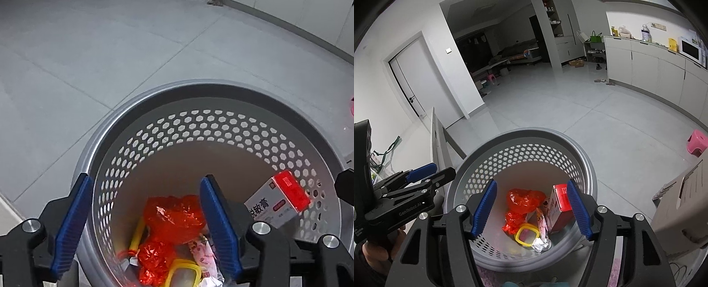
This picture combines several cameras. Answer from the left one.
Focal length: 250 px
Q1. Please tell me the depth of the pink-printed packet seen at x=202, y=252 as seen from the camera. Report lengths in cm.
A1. 36.1 cm

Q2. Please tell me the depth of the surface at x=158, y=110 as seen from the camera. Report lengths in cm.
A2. 26.4 cm

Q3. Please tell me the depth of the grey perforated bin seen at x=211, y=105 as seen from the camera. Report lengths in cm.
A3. 28.6 cm

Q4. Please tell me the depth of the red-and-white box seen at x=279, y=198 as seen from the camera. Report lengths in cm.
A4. 25.6 cm

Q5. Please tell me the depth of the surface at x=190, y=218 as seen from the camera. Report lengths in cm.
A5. 31.1 cm

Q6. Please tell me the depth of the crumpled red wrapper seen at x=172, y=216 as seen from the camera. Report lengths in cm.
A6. 30.2 cm

